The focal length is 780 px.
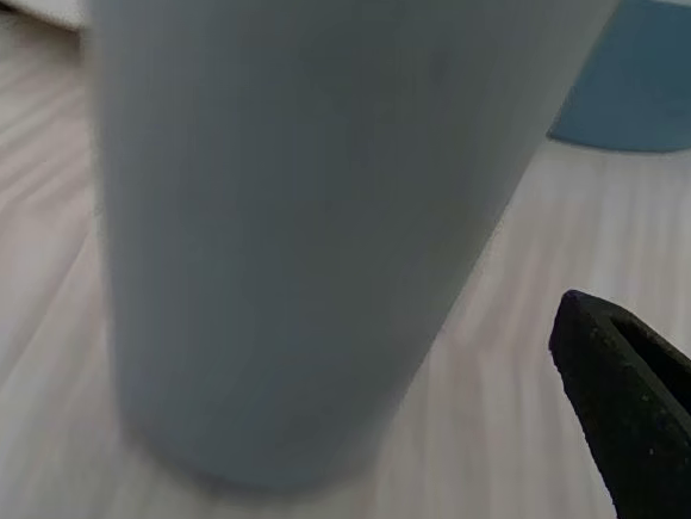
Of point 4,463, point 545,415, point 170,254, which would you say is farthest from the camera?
point 545,415

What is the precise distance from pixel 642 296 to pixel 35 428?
177 millimetres

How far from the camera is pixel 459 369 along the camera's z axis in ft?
0.672

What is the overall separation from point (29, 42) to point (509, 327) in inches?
8.67

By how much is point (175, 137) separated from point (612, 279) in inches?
6.94

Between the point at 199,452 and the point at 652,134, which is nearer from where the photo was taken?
the point at 199,452

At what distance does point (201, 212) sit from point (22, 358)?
0.296ft

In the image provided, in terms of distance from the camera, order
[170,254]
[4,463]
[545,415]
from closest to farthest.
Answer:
[170,254] < [4,463] < [545,415]

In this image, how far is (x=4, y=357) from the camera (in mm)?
176

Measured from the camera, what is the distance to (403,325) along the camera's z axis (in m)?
0.138

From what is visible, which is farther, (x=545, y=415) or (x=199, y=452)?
(x=545, y=415)

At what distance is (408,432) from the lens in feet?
0.600

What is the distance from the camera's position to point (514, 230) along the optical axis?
265mm

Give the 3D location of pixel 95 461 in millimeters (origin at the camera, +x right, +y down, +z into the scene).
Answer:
(-53, 43, 158)

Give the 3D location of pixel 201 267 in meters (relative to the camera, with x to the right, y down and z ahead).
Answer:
(-0.023, 0.001, 0.121)

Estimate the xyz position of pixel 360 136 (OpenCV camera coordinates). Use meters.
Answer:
(0.001, -0.016, 0.104)

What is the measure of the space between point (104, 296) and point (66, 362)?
2.7 cm

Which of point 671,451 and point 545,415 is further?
point 545,415

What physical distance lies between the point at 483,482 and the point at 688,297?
4.25 inches

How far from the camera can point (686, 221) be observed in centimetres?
28.5

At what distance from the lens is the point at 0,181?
0.233 metres

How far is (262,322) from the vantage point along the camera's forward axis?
0.125 meters

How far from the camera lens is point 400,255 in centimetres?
12.2
